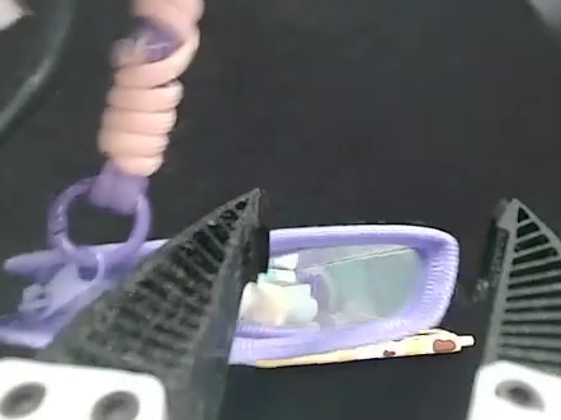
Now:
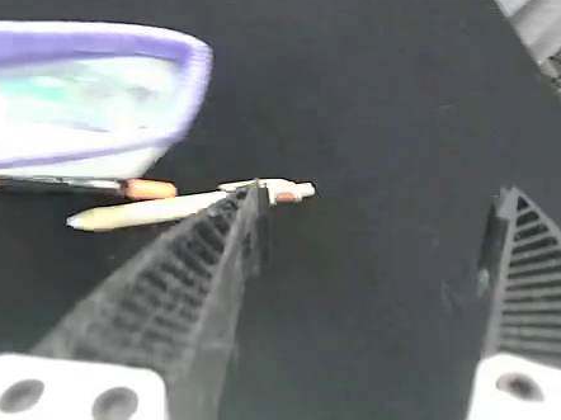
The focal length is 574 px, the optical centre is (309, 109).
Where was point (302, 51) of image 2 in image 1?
[448, 196]
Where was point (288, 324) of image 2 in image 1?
out of view
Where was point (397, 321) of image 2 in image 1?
out of view
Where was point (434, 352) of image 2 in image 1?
out of view
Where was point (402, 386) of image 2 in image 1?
out of view
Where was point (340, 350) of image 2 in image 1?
out of view
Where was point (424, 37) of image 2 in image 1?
out of view
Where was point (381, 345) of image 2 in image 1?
out of view
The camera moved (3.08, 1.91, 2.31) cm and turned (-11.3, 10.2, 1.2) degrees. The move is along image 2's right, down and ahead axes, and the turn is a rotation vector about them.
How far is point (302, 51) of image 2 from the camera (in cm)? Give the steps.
Match in image 1: (448, 196)
Lens distortion: small
Corrected for the turn = (448, 196) rotated by (11.3, -10.2, -1.2) degrees = (343, 79)
Disparity in x = 343 - 302 = 41 px
Pixels from centre = 343 - 309 = 34 px
Depth = (focal length * move right - pixels from centre * move ahead) / disparity = (574 * 3.08 - 34 * 2.31) / 41 = (1767.92 - 78.54) / 41 = 1689.38 / 41 = 41.2 cm
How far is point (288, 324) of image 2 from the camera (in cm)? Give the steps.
Match in image 1: out of view, so can't triangulate
Depth ~ 36.6 cm
